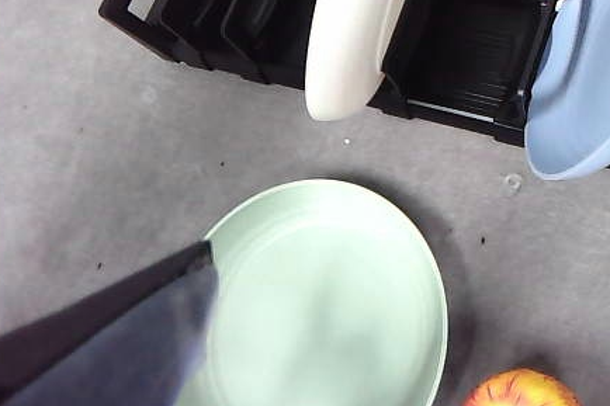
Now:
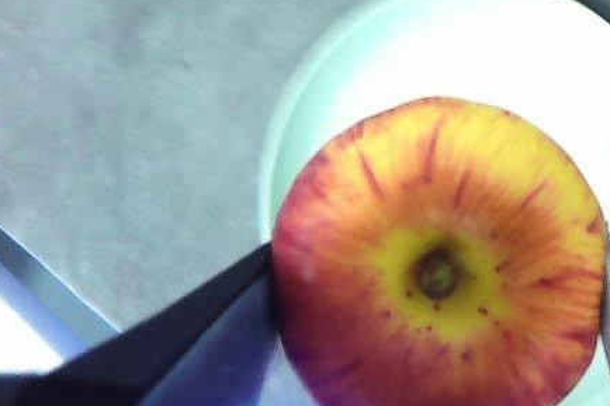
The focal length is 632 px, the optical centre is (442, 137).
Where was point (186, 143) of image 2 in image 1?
hidden
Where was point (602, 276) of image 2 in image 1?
moved
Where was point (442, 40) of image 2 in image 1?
[288, 222]
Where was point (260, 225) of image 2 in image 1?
hidden
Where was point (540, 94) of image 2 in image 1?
[354, 249]
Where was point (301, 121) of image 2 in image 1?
hidden
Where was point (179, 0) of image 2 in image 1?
[94, 218]
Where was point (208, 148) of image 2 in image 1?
hidden
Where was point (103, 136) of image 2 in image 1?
hidden
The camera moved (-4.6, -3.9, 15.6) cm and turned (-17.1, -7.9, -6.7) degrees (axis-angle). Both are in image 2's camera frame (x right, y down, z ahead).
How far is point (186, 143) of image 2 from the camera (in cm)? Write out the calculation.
Same point in image 1: hidden, so can't triangulate
Depth: about 36.4 cm
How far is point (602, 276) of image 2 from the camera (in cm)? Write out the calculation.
Same point in image 1: it moved, so can't triangulate
Depth: about 12.2 cm
